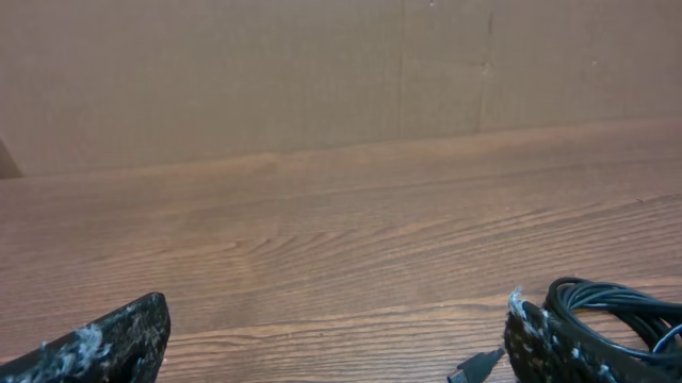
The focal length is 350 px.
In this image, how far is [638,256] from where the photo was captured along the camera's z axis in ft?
1.10

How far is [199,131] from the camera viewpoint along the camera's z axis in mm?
588

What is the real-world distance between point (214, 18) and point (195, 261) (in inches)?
14.23

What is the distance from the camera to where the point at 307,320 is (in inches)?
11.74

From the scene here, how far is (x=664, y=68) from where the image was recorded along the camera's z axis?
61.1 cm

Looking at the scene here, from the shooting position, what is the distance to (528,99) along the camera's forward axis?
613 mm

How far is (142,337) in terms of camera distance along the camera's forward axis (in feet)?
0.27

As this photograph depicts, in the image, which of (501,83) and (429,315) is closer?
(429,315)

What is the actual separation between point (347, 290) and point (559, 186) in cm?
32.9

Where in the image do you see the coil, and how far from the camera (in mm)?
(624,309), 274 mm

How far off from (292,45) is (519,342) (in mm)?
538

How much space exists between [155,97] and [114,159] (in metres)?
0.14

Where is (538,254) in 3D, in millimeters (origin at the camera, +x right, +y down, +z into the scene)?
(199, 63, 348)

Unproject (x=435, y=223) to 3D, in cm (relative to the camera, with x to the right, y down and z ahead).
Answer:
(10.9, 3.7, 40.6)

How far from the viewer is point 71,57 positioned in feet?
1.70

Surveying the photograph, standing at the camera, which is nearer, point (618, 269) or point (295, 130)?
point (618, 269)

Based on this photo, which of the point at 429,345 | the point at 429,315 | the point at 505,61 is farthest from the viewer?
the point at 505,61

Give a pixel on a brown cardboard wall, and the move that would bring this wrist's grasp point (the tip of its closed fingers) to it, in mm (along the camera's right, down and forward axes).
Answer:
(319, 73), offset (-36, -226, 468)

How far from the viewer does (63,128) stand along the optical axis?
567 mm
